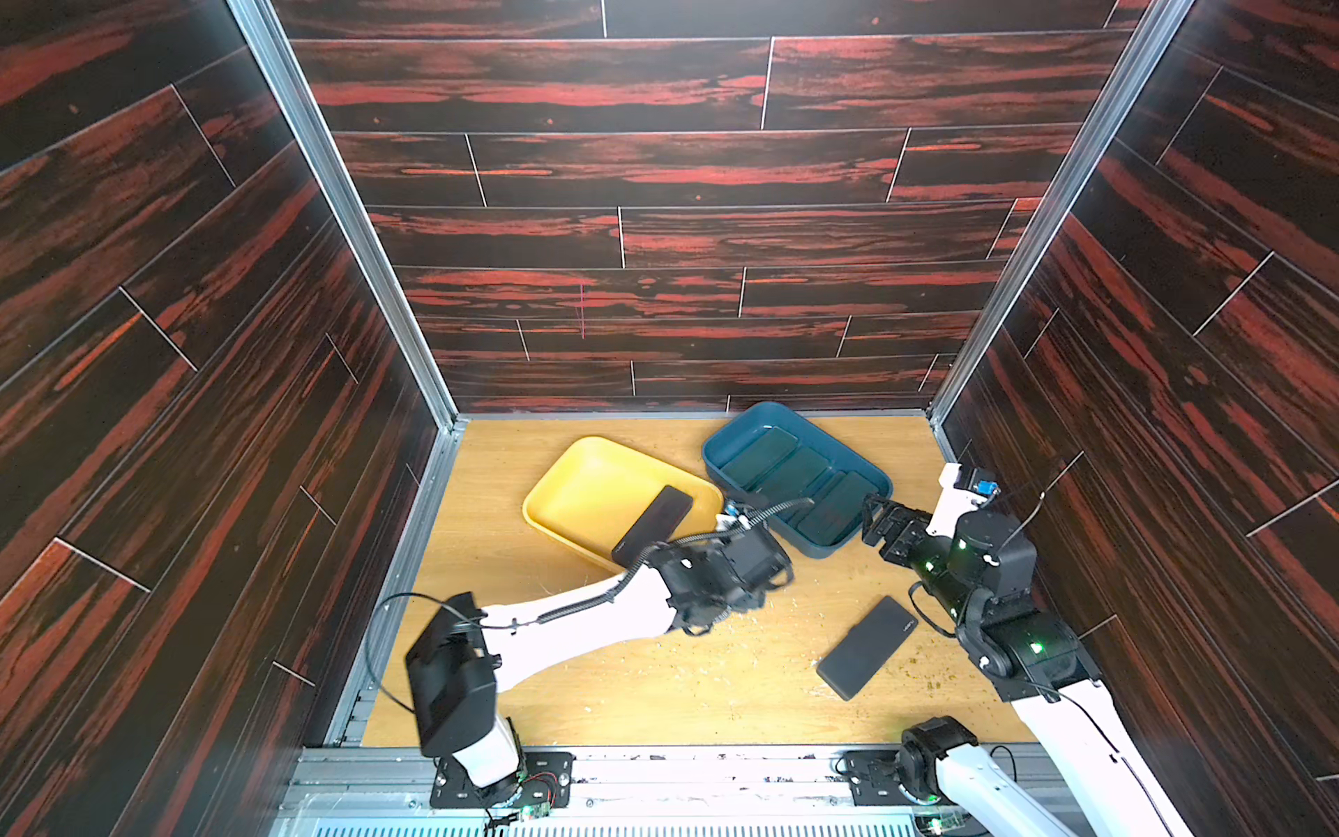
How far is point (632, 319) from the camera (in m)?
1.03
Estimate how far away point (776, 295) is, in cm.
99.3
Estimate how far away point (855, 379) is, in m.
1.17
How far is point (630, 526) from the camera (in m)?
0.99
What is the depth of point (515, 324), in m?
1.05
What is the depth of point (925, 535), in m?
0.61
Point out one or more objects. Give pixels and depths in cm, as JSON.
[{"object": "green pencil case", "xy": [849, 489], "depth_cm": 102.1}]
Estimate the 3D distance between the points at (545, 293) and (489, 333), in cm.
15.9
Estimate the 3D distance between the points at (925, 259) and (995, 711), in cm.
78.4
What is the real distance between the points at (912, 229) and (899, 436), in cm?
46.4
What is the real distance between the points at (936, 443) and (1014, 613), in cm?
75.5
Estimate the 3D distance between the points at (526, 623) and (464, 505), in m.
0.69
